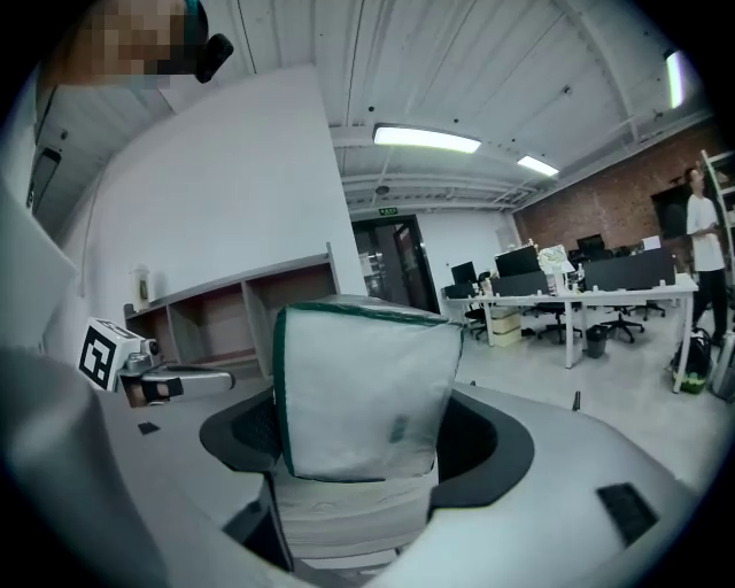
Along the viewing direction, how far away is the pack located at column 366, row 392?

0.057 m.

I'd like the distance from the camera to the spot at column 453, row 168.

2.270 m.

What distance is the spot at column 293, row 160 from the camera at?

0.576 m.

